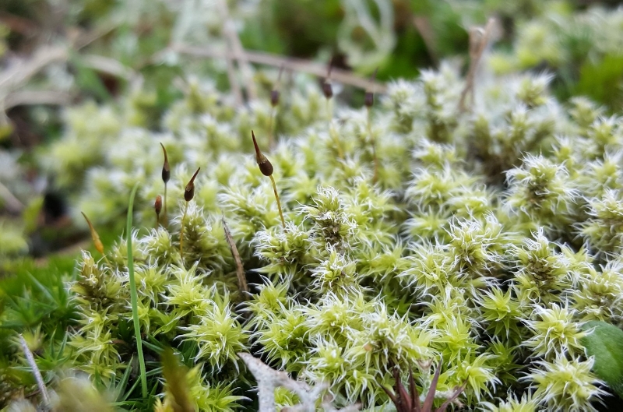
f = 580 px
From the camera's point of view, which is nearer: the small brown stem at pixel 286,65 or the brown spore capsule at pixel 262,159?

The brown spore capsule

